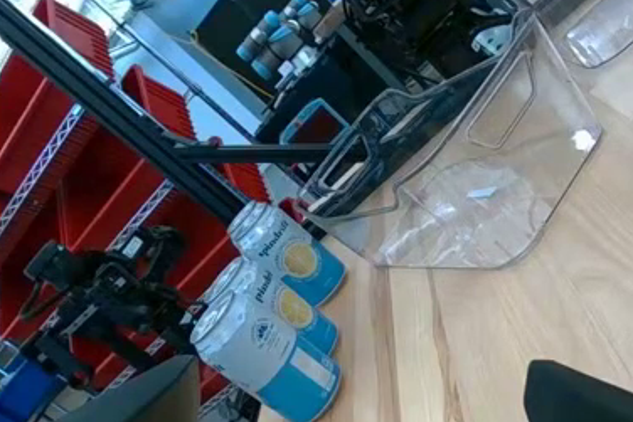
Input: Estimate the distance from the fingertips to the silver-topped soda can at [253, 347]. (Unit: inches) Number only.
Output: 12.8
